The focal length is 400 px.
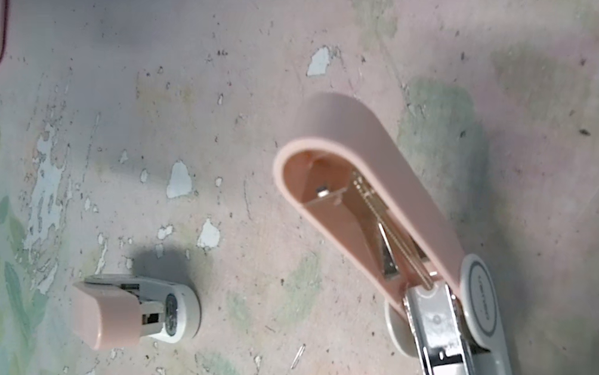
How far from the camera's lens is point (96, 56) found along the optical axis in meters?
0.302

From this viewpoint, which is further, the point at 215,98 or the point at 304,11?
the point at 215,98

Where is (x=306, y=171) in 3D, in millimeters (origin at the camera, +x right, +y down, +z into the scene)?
(2, -3, 90)

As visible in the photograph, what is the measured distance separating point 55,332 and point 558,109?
0.341 metres

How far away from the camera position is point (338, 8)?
0.174 m

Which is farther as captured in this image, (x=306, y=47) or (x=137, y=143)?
(x=137, y=143)

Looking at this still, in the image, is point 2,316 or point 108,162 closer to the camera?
point 108,162

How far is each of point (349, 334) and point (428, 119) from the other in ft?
0.264

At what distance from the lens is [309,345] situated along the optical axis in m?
0.165

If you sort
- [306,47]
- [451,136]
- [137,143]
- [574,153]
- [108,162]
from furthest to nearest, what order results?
[108,162] > [137,143] > [306,47] > [451,136] > [574,153]

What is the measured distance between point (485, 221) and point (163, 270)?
0.179 meters

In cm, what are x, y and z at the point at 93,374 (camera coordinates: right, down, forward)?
(-12.6, 11.3, 28.2)

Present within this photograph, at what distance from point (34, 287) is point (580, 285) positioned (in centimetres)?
36.4

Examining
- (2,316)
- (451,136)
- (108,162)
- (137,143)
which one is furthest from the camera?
(2,316)

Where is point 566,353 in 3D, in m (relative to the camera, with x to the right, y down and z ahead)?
(0.077, 0.044, 0.097)

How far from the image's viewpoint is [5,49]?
396mm

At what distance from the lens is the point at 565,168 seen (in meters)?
0.106

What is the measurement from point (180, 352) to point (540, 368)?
0.182m

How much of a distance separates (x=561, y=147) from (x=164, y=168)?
19.8 cm

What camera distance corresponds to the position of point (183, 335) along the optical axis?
0.690 feet

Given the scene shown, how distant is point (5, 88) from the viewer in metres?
0.394

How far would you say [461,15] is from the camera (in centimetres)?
13.7

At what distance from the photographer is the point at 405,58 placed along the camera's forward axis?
0.149m
